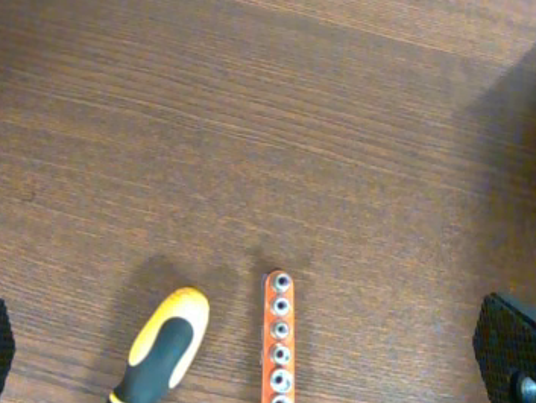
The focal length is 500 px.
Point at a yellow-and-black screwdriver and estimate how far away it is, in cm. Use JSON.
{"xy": [170, 336], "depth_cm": 24.8}
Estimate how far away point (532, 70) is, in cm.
36.2
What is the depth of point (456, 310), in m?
0.29
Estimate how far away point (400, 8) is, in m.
0.37
